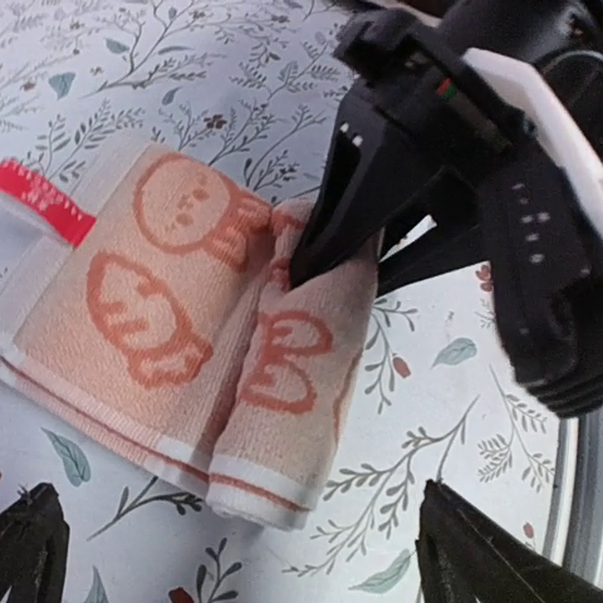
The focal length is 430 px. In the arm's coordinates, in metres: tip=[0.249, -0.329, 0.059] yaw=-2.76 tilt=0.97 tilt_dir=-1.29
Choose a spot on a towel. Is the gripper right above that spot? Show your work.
Towel: at (163, 333)
Going straight down, the gripper lands at: (229, 512)
Offset right in the image ≈ -0.023 m
Offset up in the image ≈ 0.063 m
Image right, in the arm's axes = (cos(yaw), sin(yaw)) = (cos(-2.76), sin(-2.76)) = (-0.928, -0.372)
Image up, in the arm's axes = (-sin(yaw), cos(yaw)) = (0.372, -0.928)
Move = offset right × image right + offset up × image up = -0.023 × (-0.928, -0.372) + 0.063 × (0.372, -0.928) = (0.045, -0.050) m
Goal = tip + move = (0.249, -0.329) + (0.045, -0.050) = (0.294, -0.379) m
Distance to move = √(0.045² + (-0.050)²) = 0.067 m
Lined up (within 0.02 m)? 0.067 ≥ 0.02, so no
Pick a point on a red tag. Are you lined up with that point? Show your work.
Red tag: at (10, 179)
Going straight down, the gripper lands at: (229, 512)
Offset right in the image ≈ -0.089 m
Offset up in the image ≈ 0.111 m
Image right, in the arm's axes = (cos(yaw), sin(yaw)) = (cos(-2.76), sin(-2.76)) = (-0.928, -0.372)
Image up, in the arm's axes = (-sin(yaw), cos(yaw)) = (0.372, -0.928)
Move = offset right × image right + offset up × image up = -0.089 × (-0.928, -0.372) + 0.111 × (0.372, -0.928) = (0.124, -0.070) m
Goal = tip + move = (0.249, -0.329) + (0.124, -0.070) = (0.373, -0.399) m
Distance to move = √(0.124² + (-0.070)²) = 0.142 m
Lined up (within 0.02 m)? 0.142 ≥ 0.02, so no
